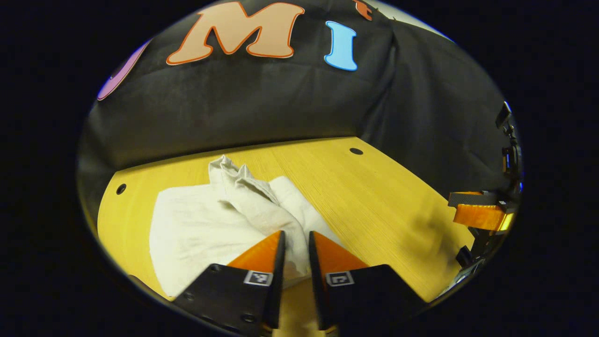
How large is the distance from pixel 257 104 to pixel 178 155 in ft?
1.082

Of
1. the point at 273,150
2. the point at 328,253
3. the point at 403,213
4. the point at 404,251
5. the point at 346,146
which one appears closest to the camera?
the point at 328,253

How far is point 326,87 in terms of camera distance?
496 millimetres

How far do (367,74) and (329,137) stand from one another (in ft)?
1.458

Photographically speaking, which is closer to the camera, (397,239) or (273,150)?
(397,239)

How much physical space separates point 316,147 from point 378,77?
0.605 meters

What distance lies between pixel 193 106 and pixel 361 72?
28.02 inches

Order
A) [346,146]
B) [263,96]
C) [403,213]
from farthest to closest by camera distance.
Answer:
[346,146] → [263,96] → [403,213]

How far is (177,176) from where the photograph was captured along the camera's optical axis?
1.087 ft

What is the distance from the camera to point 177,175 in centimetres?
33.6

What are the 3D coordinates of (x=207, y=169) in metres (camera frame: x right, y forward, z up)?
(-0.266, 0.375, 0.007)

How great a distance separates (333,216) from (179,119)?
49.8 cm

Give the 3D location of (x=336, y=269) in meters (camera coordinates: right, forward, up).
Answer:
(0.023, 0.073, -0.070)

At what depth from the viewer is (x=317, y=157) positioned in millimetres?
498

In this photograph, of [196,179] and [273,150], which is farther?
[273,150]

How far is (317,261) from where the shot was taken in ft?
0.277

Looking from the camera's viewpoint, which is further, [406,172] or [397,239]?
[406,172]

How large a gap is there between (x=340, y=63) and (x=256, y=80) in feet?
1.214

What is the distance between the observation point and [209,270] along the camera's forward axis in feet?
0.179

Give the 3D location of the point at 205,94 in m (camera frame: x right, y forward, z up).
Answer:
(-0.253, 0.296, 0.235)

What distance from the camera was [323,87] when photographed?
49.0cm

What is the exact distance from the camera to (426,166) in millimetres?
614

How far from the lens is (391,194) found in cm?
38.5
